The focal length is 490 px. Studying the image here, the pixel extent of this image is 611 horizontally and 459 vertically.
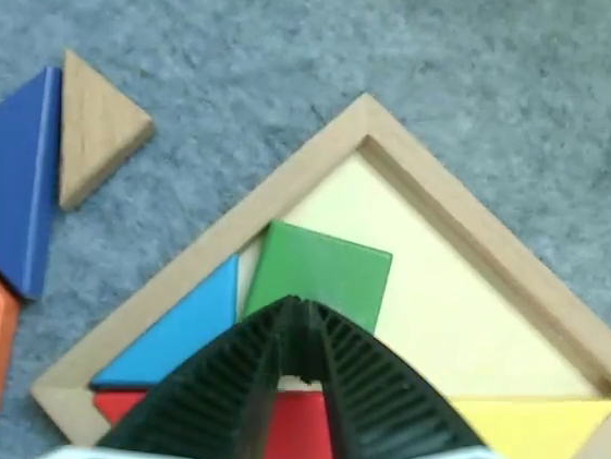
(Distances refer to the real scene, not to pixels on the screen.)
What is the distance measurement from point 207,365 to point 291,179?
58 mm

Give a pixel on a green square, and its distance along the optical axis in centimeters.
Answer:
[326, 270], 13.1 centimeters

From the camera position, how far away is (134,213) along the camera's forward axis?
0.142 meters

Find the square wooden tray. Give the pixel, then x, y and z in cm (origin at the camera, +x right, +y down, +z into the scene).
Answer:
(462, 213), at (4.4, -0.5, 13.7)

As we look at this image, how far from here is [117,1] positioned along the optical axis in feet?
0.503

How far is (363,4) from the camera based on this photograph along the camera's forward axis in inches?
6.17

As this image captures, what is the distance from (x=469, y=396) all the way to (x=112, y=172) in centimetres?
11.8

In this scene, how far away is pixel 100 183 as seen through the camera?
0.460 feet

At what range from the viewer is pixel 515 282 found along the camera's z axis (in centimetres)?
13.5

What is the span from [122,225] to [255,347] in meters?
0.060

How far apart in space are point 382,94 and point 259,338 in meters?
0.085

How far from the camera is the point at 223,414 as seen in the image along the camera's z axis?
8.8 cm

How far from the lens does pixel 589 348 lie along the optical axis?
13.2cm

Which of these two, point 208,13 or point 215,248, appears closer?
point 215,248

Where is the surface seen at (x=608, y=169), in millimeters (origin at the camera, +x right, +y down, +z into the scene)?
(95, -19, 150)

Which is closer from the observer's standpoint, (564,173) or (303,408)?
(303,408)

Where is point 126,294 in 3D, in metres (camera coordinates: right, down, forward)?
(-0.048, 0.018, 0.138)

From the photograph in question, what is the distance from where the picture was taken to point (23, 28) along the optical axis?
15.0 centimetres

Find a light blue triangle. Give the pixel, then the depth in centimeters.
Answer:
[179, 333], 12.8 centimeters
